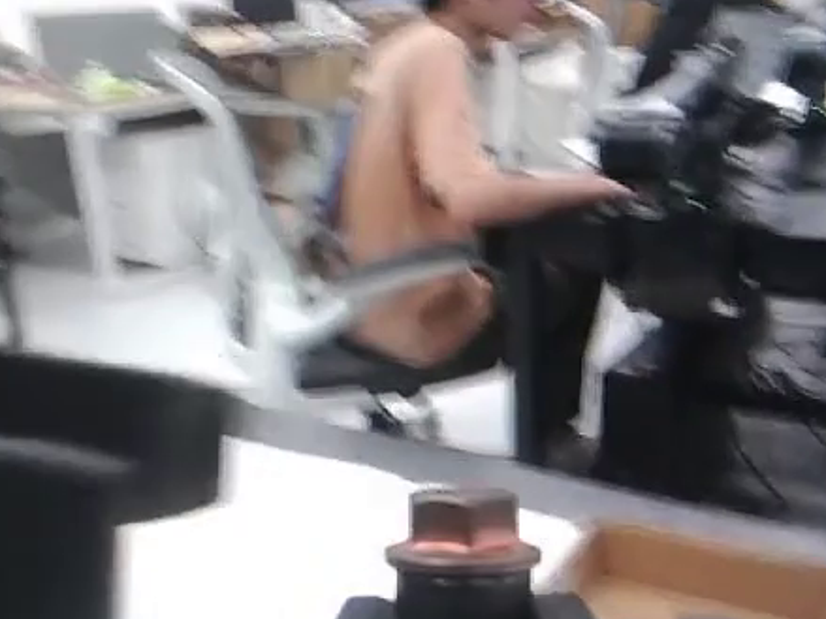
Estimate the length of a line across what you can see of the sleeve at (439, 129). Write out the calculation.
True size ≈ 10.6 cm
Endpoints: (410, 138), (475, 120)
Size in the image = √((475 - 410)² + (138 - 120)²) = 67 px
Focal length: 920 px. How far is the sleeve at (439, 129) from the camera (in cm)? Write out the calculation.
Distance from the camera = focal length × true size / size in the image = 920 × 10.6 / 67 = 145.6 cm
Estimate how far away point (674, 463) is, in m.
1.72
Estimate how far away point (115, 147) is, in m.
3.34
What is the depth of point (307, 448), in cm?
77.1
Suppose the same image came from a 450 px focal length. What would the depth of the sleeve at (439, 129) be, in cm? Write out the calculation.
Distance from the camera = focal length × true size / size in the image = 450 × 10.6 / 67 = 71.2 cm
